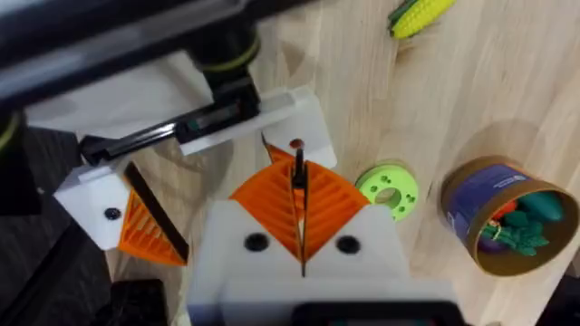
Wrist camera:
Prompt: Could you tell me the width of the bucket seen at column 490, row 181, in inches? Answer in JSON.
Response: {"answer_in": 4.6}

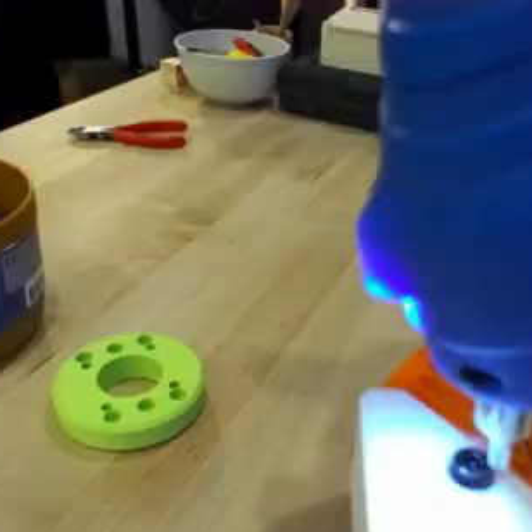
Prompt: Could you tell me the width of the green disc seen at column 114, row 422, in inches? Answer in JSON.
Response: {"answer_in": 3.4}

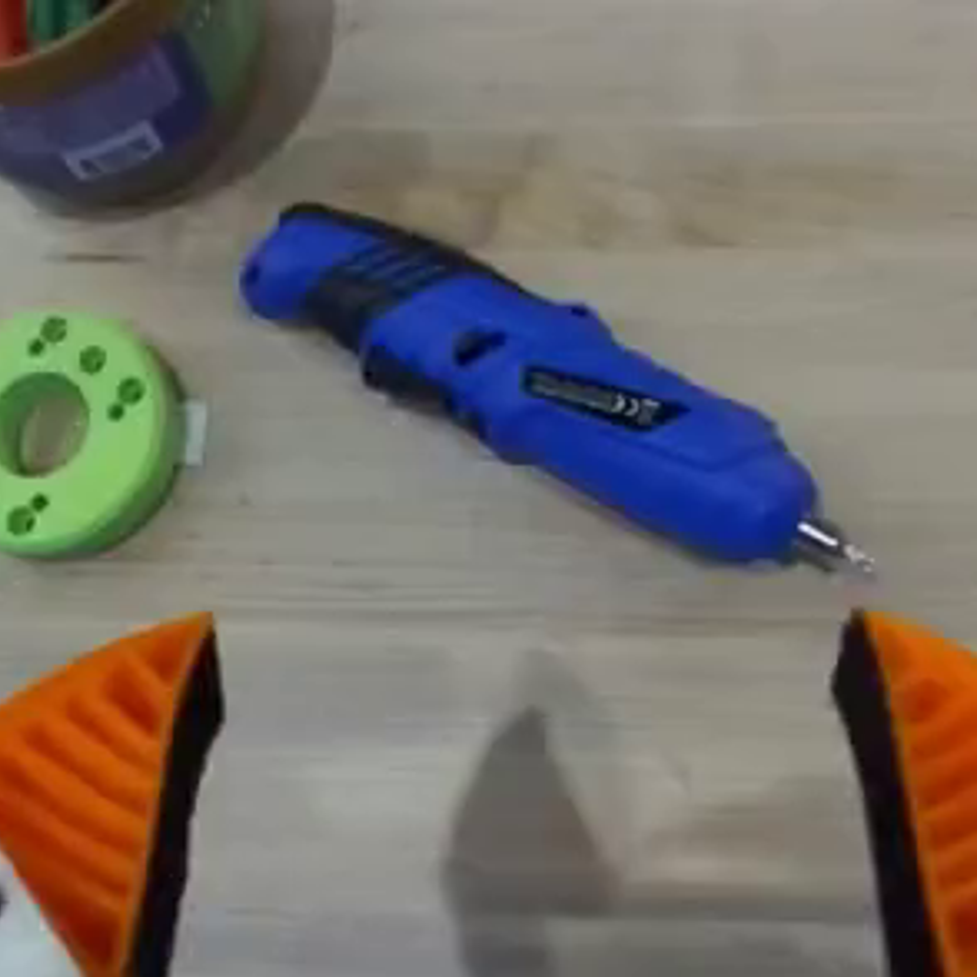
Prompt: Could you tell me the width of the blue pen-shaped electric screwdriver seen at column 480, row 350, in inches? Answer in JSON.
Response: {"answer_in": 1.9}

